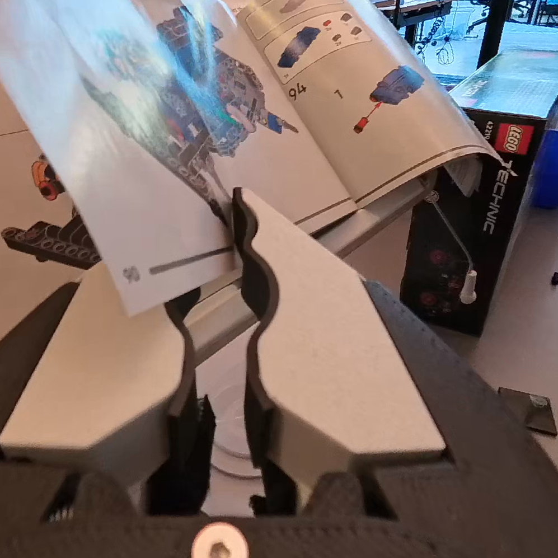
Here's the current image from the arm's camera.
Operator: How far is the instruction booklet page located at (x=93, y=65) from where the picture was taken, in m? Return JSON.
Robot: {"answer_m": 0.086}
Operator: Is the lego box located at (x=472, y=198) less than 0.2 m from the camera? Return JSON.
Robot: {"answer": false}
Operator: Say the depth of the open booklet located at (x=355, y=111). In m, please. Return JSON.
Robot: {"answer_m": 0.218}
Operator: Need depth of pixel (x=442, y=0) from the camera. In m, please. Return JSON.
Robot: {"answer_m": 3.285}
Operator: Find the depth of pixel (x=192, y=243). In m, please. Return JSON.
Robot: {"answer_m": 0.097}
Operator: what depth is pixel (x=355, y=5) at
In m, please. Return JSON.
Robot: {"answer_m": 0.240}
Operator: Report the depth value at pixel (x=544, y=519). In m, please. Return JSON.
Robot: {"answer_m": 0.063}
